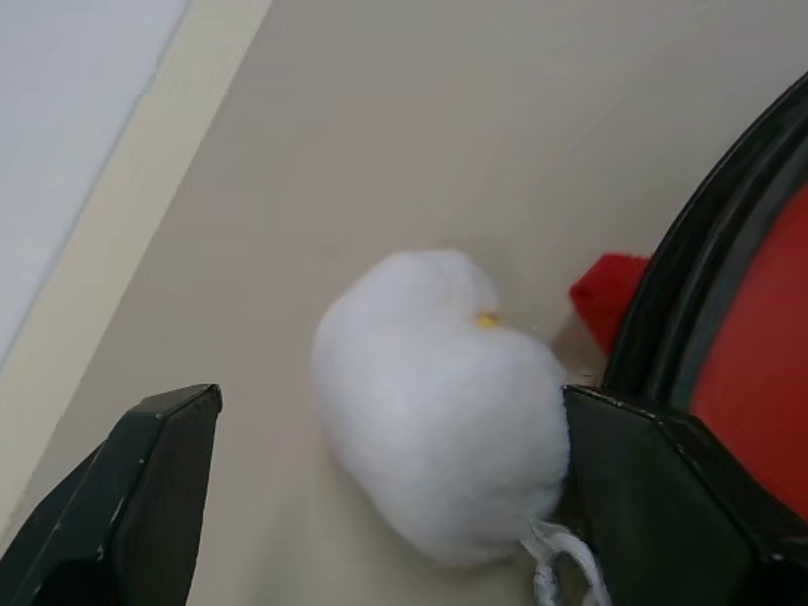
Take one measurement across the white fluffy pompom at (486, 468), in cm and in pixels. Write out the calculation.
True size ≈ 3.9 cm
Opposite edges: (405, 538), (563, 403)
Apparent size = √((563 − 405)² + (538 − 403)²) = 208 px
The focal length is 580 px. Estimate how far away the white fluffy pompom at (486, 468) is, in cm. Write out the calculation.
Distance from the camera = focal length × true size ÷ apparent size = 580 × 3.9 ÷ 208 = 10.9 cm
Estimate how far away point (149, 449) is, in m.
0.07
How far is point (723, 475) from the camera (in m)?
0.07
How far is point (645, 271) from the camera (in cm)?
11.1
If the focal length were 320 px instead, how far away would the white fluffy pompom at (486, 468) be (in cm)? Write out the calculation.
Distance from the camera = focal length × true size ÷ apparent size = 320 × 3.9 ÷ 208 = 6.0 cm
